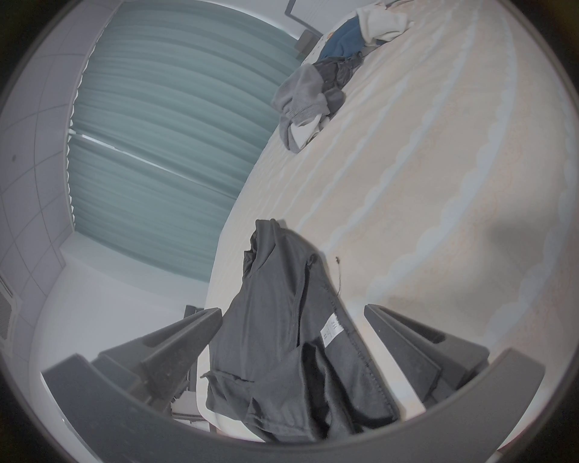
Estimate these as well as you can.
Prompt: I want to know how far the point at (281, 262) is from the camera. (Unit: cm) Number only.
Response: 23.8

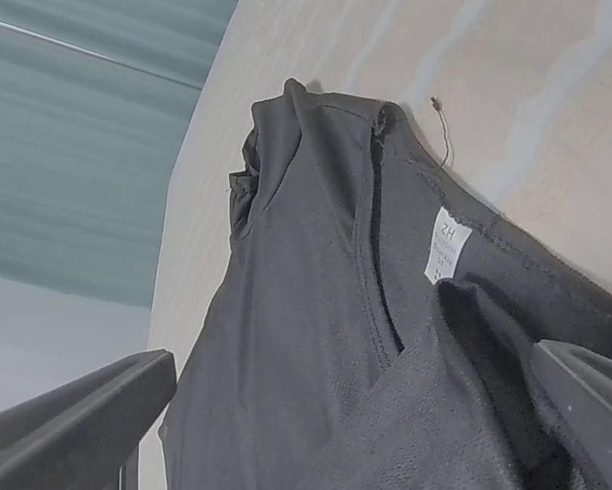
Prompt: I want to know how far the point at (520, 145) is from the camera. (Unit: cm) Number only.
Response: 12.7

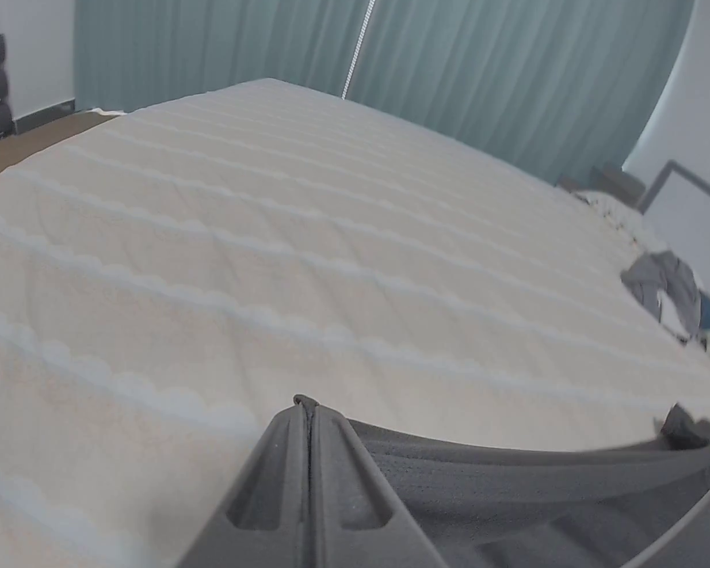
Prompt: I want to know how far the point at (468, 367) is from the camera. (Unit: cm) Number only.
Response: 23.5

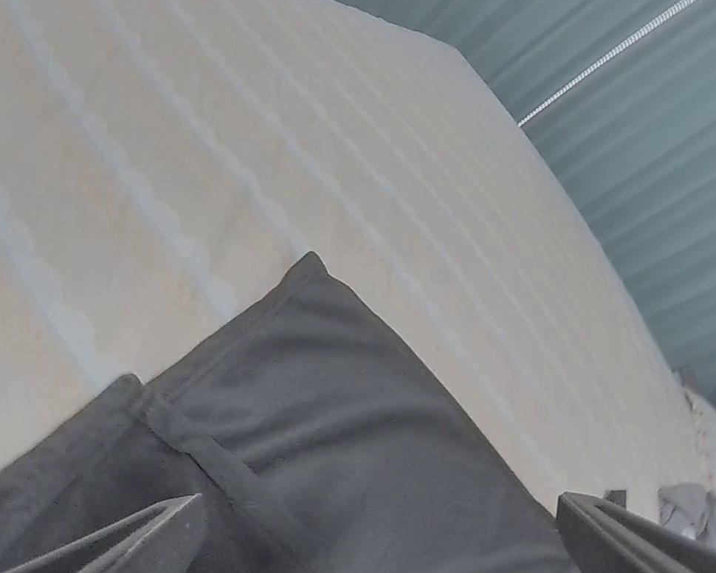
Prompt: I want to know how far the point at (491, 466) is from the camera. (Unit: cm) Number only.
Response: 28.1

